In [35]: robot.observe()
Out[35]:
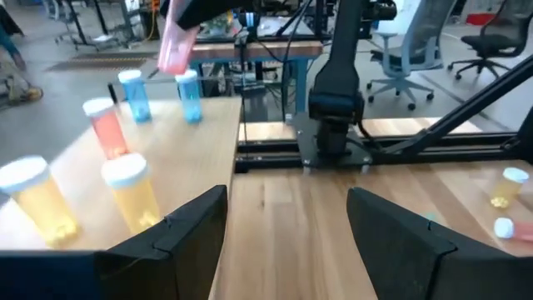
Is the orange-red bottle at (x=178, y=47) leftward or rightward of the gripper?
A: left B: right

A: left

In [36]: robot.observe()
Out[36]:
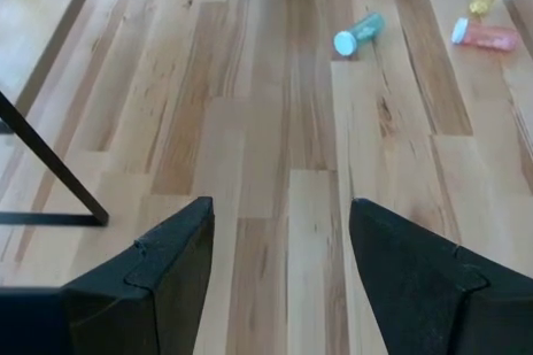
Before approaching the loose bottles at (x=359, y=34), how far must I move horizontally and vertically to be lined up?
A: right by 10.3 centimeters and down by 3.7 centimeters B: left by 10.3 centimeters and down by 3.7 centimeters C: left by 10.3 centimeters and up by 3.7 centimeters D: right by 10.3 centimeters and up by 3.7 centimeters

D: right by 10.3 centimeters and up by 3.7 centimeters

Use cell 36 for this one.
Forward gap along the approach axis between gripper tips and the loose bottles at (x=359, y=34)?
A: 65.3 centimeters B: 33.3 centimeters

B: 33.3 centimeters

